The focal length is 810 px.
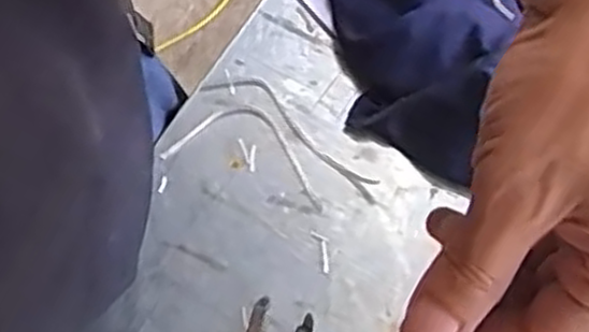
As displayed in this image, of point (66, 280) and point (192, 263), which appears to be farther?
point (192, 263)

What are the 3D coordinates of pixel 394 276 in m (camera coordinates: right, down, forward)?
(0.068, 0.074, 0.545)

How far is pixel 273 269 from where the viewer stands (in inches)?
21.65

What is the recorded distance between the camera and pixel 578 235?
236 mm

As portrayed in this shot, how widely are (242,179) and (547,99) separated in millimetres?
370

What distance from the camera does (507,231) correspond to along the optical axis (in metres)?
0.23

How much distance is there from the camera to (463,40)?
56.0 centimetres

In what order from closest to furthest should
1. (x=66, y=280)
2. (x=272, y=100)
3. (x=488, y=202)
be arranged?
1. (x=488, y=202)
2. (x=66, y=280)
3. (x=272, y=100)

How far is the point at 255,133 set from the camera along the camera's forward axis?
59.2 cm

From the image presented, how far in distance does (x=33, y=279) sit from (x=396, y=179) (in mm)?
276

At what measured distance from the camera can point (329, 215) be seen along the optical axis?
0.56m

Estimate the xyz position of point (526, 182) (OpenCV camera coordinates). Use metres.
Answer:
(0.066, 0.005, 0.228)

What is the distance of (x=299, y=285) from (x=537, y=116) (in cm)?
34.0

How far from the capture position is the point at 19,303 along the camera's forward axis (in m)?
0.37

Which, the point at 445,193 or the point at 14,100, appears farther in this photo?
the point at 445,193

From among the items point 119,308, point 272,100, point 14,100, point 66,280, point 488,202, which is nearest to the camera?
point 488,202

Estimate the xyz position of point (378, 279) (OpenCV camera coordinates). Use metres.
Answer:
(0.057, 0.076, 0.545)

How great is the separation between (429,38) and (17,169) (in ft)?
1.09

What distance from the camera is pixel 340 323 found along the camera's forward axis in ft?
1.75

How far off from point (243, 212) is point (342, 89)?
0.391 feet

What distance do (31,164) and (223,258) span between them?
22.6 centimetres

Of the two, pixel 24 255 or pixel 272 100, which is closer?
pixel 24 255

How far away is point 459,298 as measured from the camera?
24.5 cm
